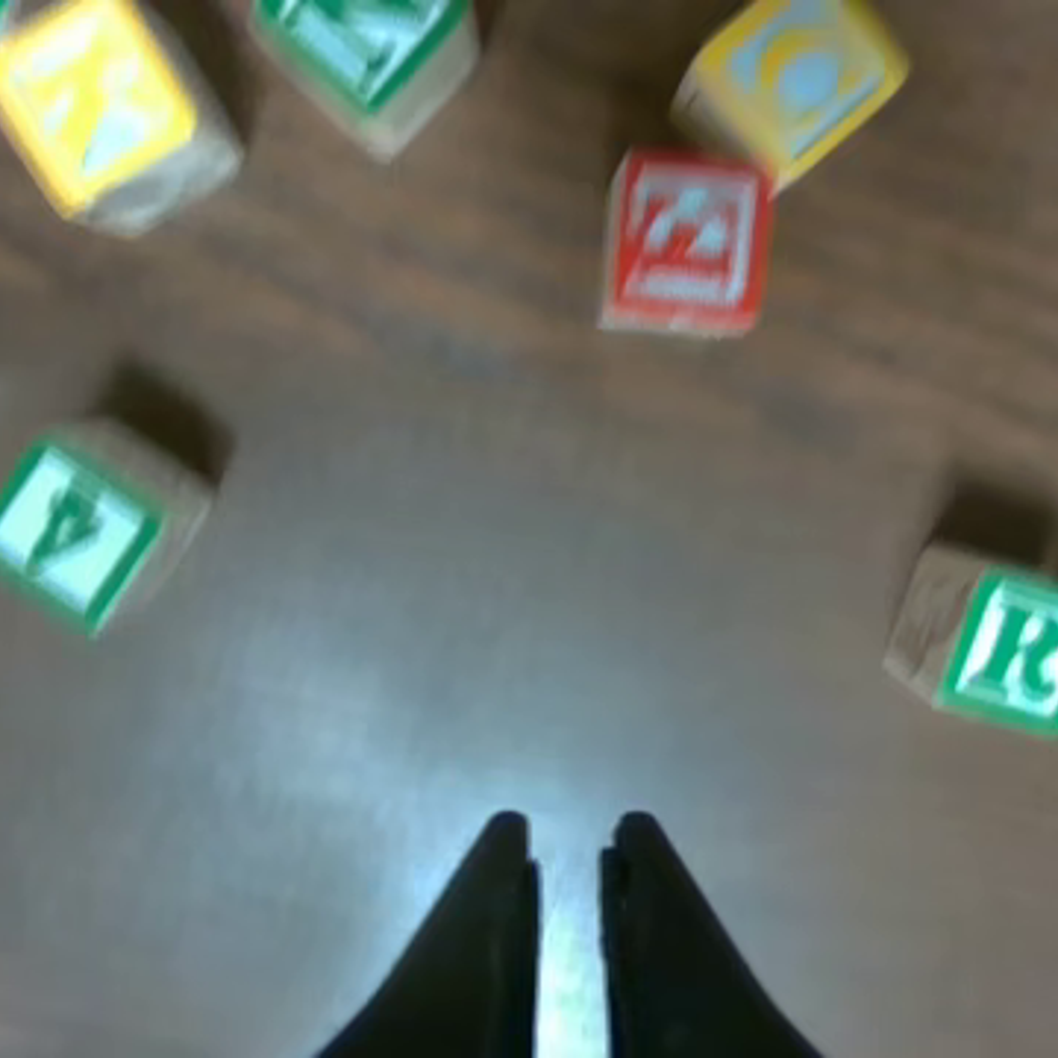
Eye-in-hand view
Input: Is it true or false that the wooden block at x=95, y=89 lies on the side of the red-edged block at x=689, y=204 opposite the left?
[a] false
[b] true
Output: [a] false
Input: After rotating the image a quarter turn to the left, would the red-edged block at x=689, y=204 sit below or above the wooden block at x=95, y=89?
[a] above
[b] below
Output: [a] above
